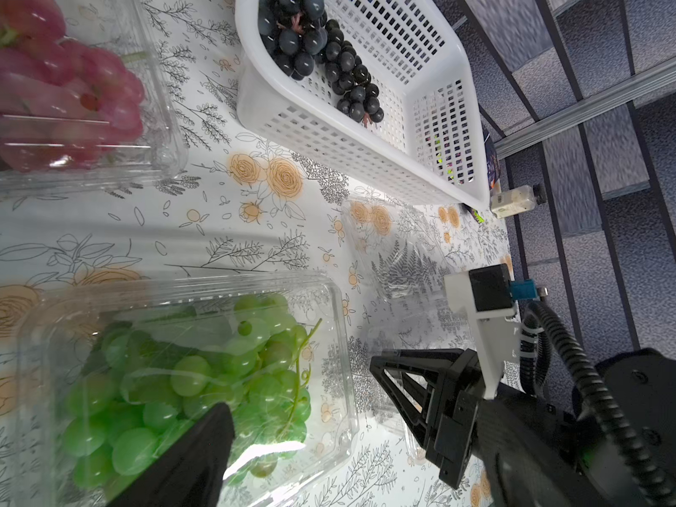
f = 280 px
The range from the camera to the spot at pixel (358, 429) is 11.4 inches.
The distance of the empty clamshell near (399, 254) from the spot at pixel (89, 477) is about 13.3 inches.
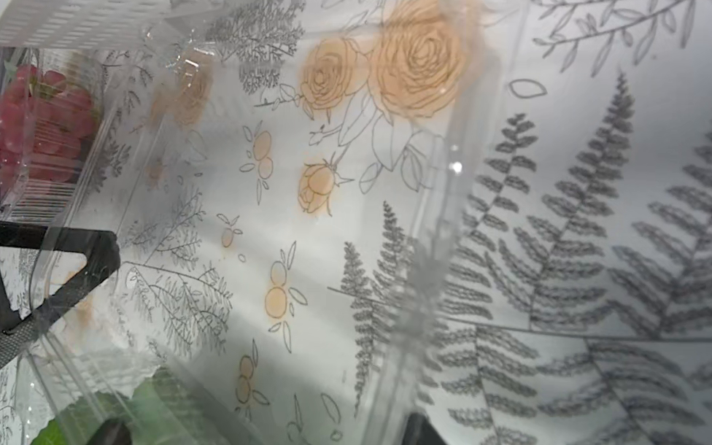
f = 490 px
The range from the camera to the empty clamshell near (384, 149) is 6.4 inches.
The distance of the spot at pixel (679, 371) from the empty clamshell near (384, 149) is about 3.4 inches.
